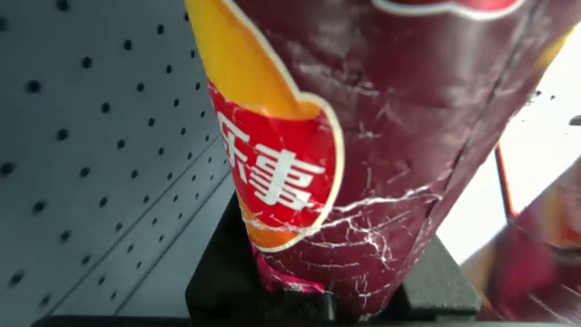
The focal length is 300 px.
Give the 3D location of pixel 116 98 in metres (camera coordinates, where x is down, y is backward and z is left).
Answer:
(-0.036, -0.153, 0.090)

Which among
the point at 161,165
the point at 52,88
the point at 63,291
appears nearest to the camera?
the point at 52,88

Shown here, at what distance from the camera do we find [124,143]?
6.60 inches

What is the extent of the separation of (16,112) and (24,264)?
0.070 meters

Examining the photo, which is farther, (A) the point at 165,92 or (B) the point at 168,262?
(B) the point at 168,262

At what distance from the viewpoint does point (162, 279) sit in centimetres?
23.6

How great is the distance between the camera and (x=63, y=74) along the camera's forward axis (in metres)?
0.124

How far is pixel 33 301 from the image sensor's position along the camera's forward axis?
14.3 cm

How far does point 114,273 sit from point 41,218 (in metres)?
0.074

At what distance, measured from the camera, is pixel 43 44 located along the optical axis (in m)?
0.114

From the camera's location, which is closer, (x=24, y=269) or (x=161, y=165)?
(x=24, y=269)

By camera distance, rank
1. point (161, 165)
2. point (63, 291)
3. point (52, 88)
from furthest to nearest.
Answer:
1. point (161, 165)
2. point (63, 291)
3. point (52, 88)

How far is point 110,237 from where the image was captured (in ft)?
0.586

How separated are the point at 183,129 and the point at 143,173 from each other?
0.146 ft

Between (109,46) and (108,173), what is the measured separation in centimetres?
6.6

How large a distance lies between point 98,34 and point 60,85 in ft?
0.094

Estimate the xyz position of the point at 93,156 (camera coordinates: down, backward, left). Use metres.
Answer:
(-0.005, -0.150, 0.100)

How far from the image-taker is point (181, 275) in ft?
0.815

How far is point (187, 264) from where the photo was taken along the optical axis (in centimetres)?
25.5

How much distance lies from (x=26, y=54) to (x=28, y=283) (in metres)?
0.103

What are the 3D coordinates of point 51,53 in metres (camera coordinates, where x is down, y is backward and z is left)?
(-0.046, -0.118, 0.096)

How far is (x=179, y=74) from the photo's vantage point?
19.2 cm
